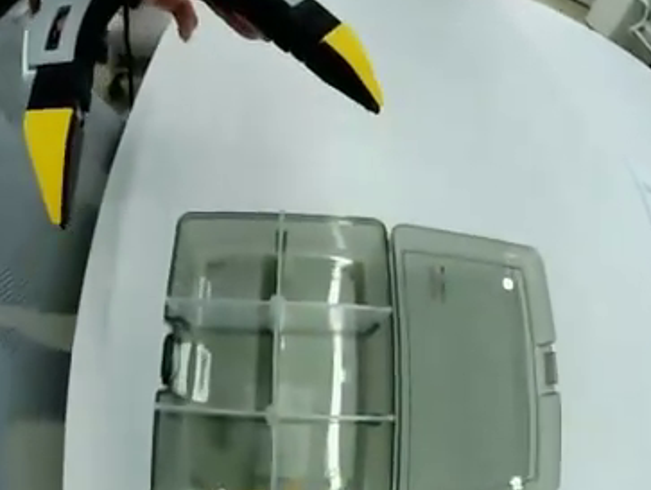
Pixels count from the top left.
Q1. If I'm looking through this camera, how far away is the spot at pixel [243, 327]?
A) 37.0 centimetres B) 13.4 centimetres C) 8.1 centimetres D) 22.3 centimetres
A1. D

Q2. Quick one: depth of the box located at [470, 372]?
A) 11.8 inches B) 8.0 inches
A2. B

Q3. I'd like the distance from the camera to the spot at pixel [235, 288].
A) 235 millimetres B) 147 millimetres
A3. A

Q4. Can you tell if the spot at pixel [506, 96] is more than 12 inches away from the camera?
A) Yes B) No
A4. A

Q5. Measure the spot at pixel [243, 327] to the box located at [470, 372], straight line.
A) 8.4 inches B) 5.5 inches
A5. B

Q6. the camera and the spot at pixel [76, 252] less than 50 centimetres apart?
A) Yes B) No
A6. A

